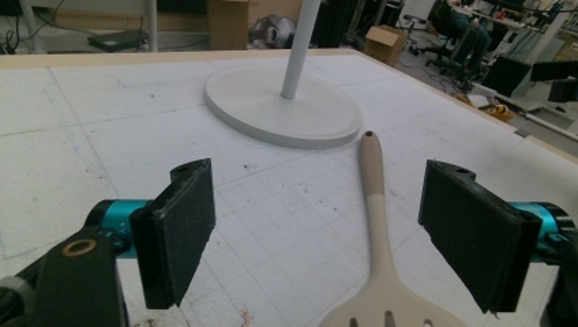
i need the depth for the surface at [344, 15]
Answer in a sentence. The camera is separated from the surface at [344, 15] by 1.48 m.
What's the range from the camera to the surface at [252, 71]? Answer in a sentence. From the viewpoint of this photo, the surface at [252, 71] is 0.43 m away.
Depth check: which is nearer the camera, the surface at [304, 230] or the surface at [134, 21]? Answer in a sentence. The surface at [304, 230] and the surface at [134, 21] differ in depth, and the closer of them is the surface at [304, 230].
How much distance lies between the surface at [506, 132] and the surface at [115, 49], point to point? Answer in a sentence. The actual distance between the surface at [506, 132] and the surface at [115, 49] is close to 2.19 m.
The surface at [115, 49] is how far from the camera? Answer in a sentence. The surface at [115, 49] has a depth from the camera of 1.93 m.
How far into the scene is the surface at [506, 132], counting from the camera? Answer in a sentence. The distance between the camera and the surface at [506, 132] comes out to 0.51 m.
